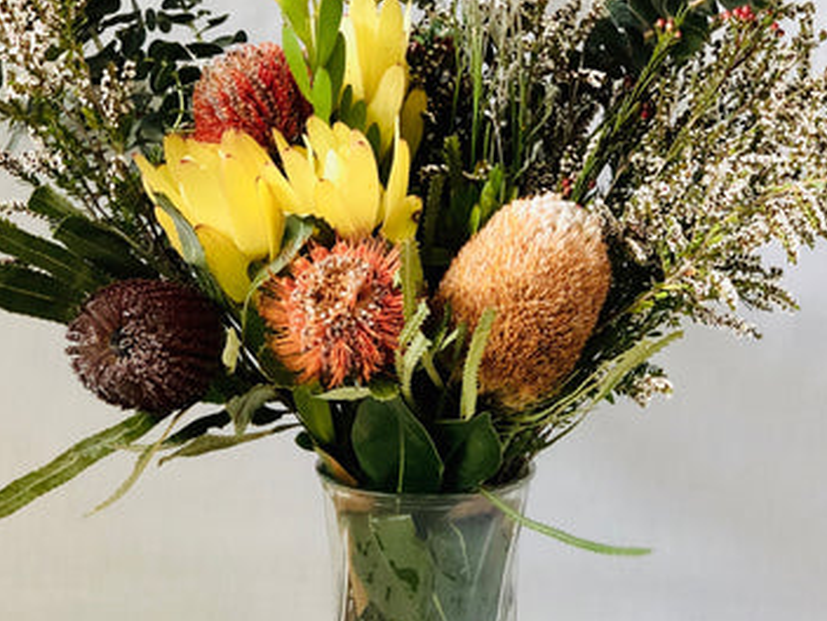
open gripper how much for the brown banksia flower located at (x=529, y=295) in centimeters?
7.3 centimetres
3.3 centimetres: is the dark red banksia cone located at (x=146, y=344) wider than that?
Yes
